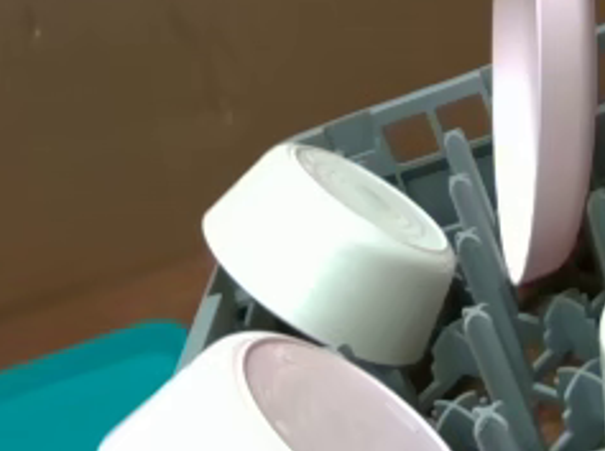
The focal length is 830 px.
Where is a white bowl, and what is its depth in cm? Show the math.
Position in the image: (330, 245)
Opposite edges: (233, 189), (437, 314)
Size in pixels = √((437 - 233)² + (314 - 189)²) = 239 px
Real size ≈ 10.1 cm
Depth = focal length · real size / size in pixels = 830 · 10.1 / 239 = 35.1 cm
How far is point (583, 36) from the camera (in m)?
0.286
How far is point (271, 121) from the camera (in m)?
0.614
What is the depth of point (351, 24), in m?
0.579
